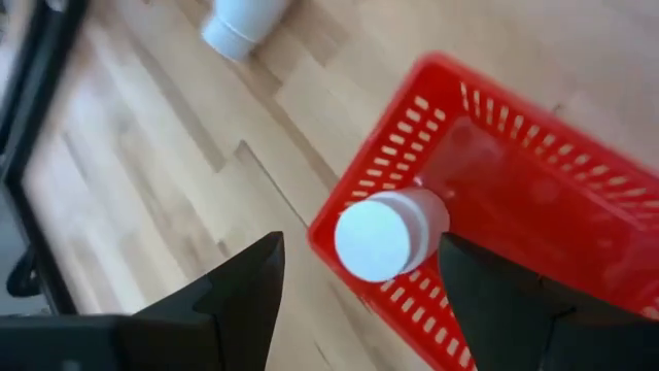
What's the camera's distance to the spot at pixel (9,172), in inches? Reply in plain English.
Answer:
The estimated depth of the spot at pixel (9,172) from the camera is 18.4 inches.
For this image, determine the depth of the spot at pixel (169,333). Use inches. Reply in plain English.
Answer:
The spot at pixel (169,333) sits 1.7 inches from the camera.
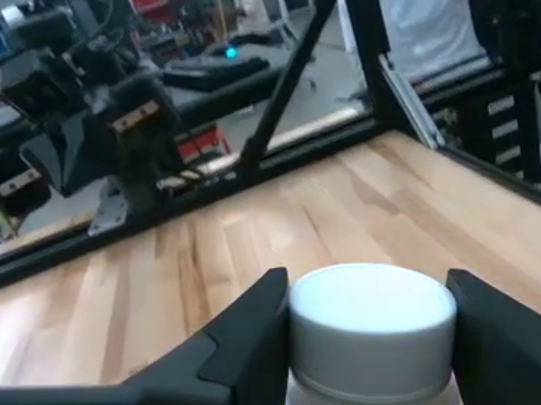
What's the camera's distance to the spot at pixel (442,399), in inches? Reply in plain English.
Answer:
The estimated depth of the spot at pixel (442,399) from the camera is 3.4 inches.
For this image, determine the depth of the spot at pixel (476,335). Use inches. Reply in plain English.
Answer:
The spot at pixel (476,335) sits 3.2 inches from the camera.
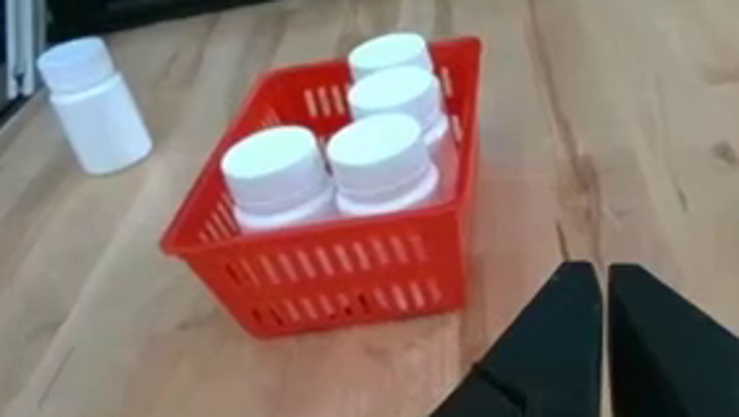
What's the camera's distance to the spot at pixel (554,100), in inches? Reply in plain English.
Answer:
The estimated depth of the spot at pixel (554,100) from the camera is 18.2 inches.
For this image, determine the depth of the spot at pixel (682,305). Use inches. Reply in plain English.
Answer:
The spot at pixel (682,305) sits 3.4 inches from the camera.
